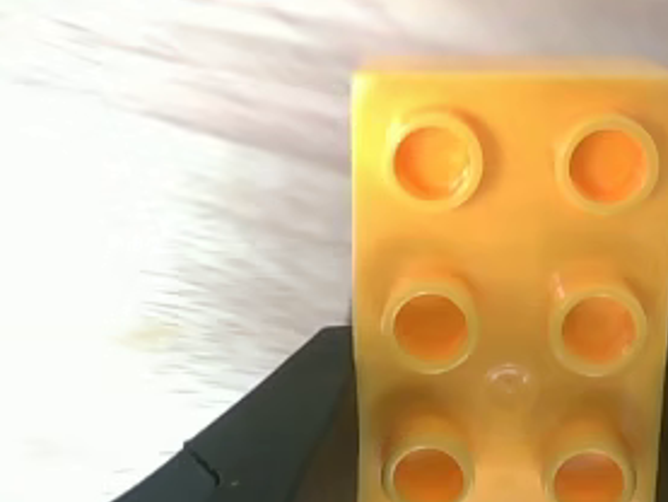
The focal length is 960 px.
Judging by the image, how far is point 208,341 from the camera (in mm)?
197

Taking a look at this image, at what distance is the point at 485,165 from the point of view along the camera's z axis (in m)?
0.094

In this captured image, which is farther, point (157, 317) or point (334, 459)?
point (157, 317)

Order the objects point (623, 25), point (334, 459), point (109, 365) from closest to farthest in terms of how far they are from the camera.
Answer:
point (334, 459), point (623, 25), point (109, 365)

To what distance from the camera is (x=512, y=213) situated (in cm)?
9.4

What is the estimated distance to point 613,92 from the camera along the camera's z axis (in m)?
0.092

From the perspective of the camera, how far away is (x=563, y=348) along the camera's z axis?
0.094 m

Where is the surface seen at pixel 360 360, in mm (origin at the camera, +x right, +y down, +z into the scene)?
(3, 11, 100)

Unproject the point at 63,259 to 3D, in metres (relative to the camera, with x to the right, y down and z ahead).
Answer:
(-0.054, 0.001, 0.198)

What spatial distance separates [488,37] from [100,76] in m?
0.077

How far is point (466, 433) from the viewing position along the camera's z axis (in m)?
0.101

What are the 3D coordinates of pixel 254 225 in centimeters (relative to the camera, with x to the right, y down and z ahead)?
(-1.5, -0.5, 19.2)

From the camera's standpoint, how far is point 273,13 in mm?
186

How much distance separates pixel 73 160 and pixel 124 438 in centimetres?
5.7

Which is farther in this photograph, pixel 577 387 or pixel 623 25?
pixel 623 25

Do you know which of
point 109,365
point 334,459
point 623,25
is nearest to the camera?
point 334,459

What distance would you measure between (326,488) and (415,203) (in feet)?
0.093

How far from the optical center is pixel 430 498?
100 millimetres

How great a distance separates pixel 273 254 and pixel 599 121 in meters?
0.110

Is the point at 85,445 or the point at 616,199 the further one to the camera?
the point at 85,445

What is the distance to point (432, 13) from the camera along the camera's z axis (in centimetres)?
18.2
